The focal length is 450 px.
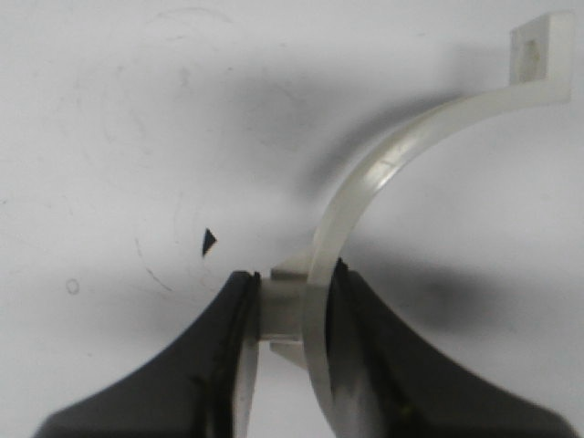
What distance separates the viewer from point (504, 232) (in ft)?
0.540

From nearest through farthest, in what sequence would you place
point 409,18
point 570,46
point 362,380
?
point 362,380
point 570,46
point 409,18

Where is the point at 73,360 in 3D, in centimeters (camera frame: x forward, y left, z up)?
(16.9, 8.2, -6.1)

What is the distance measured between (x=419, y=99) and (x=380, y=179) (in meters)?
0.056

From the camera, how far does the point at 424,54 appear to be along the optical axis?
0.509ft

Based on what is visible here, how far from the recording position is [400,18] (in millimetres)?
153

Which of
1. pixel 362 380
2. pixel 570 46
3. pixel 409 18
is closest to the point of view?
pixel 362 380

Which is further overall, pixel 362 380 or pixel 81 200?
pixel 81 200

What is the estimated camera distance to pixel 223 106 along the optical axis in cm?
15.7

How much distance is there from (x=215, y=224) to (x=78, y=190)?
0.050 m

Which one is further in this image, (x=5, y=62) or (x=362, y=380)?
(x=5, y=62)

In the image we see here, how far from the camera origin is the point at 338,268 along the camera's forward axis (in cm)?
12.1

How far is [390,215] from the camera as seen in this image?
16.3 cm

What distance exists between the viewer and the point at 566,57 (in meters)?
0.112

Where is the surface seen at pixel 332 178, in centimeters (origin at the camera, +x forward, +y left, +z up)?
(16.1, -1.4, 0.7)

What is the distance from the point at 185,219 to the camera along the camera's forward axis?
162 millimetres

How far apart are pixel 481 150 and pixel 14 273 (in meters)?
0.174

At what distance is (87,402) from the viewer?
63 millimetres

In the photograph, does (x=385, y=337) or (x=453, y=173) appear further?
(x=453, y=173)

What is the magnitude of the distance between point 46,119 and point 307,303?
11.1 cm

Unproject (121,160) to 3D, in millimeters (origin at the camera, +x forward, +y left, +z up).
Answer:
(159, 60, 14)

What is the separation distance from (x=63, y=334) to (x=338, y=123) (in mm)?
127

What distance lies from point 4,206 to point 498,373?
0.632 ft
